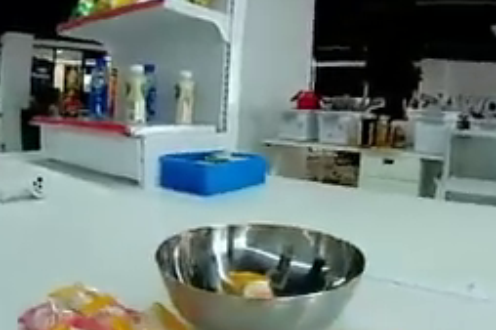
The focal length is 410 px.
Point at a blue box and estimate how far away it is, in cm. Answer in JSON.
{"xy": [215, 172], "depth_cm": 105.0}
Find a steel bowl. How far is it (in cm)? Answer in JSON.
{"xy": [258, 274], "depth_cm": 45.2}
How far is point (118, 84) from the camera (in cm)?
138.9
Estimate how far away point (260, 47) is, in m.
3.230
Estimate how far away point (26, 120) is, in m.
6.181
